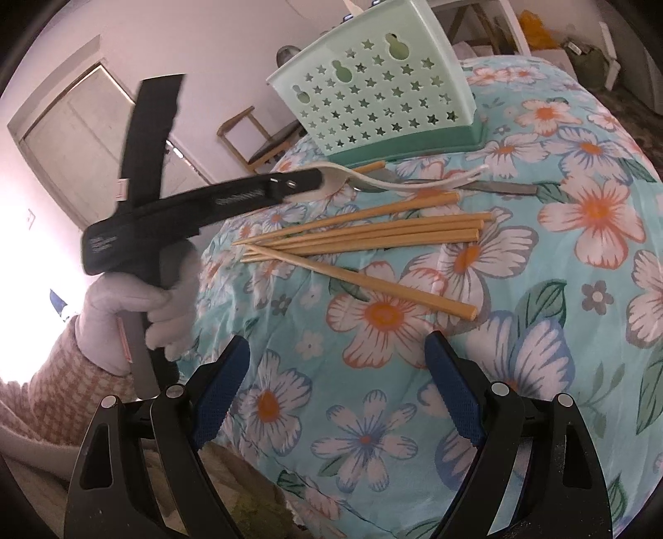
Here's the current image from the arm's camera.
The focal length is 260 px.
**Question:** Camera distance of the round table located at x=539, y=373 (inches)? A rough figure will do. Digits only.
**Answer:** 3

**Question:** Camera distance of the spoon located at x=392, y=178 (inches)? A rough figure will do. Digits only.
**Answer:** 8

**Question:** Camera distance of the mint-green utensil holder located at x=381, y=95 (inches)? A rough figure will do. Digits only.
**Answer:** 7

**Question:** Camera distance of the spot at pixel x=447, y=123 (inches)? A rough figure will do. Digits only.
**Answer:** 7

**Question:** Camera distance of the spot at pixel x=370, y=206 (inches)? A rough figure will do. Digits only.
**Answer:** 8

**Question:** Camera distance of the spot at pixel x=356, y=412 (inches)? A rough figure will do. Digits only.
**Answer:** 4

